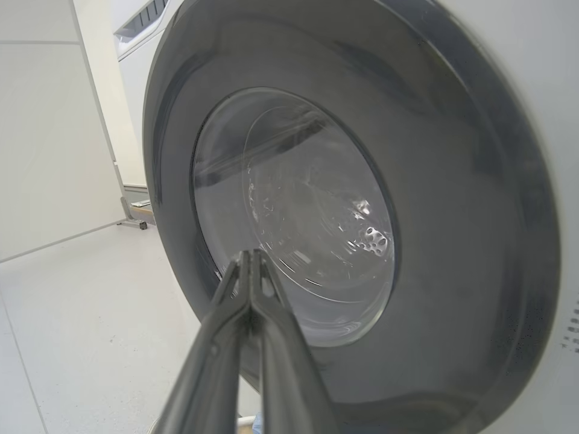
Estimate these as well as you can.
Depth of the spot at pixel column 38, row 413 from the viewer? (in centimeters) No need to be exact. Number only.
66
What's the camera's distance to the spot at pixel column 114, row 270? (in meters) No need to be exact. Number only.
1.39
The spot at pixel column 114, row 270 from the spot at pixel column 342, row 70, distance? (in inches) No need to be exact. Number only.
61
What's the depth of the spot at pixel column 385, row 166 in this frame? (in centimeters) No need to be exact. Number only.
22
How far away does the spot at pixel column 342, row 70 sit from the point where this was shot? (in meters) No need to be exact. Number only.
0.21
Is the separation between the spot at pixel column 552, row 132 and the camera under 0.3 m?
Yep.
